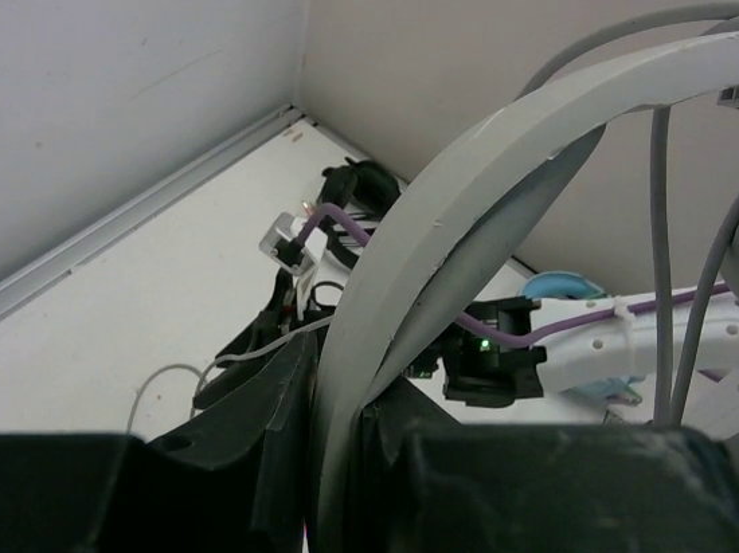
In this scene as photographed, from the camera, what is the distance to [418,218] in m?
0.10

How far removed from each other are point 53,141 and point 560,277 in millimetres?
747

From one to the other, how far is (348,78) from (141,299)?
1.766 ft

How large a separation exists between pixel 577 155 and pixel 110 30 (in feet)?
2.16

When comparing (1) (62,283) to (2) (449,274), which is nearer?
(2) (449,274)

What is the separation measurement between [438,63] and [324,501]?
0.84m

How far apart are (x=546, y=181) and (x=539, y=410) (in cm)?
71.6

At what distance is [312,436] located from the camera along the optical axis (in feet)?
0.34

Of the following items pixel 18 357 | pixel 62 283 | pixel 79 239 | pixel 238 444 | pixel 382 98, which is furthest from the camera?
pixel 382 98

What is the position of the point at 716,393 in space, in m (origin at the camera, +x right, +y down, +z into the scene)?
(0.318, 0.108, 0.482)

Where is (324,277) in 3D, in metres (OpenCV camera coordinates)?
(-0.067, 0.001, 0.786)

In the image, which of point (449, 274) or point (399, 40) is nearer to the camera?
point (449, 274)

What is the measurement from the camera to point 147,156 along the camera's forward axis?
30.61 inches

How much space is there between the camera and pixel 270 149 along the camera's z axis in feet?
2.98

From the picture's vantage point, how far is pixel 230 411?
0.09 meters

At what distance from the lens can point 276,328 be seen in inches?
15.62

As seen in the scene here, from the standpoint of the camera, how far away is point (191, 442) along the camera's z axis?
0.07 m

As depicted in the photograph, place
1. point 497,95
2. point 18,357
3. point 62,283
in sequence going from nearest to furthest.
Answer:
1. point 18,357
2. point 62,283
3. point 497,95

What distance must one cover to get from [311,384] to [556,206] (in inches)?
32.77

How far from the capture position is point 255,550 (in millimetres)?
64

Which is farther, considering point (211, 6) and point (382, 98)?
point (382, 98)

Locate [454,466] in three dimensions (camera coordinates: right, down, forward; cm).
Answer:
(0.5, 1.2, 3.2)

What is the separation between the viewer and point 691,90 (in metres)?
0.09
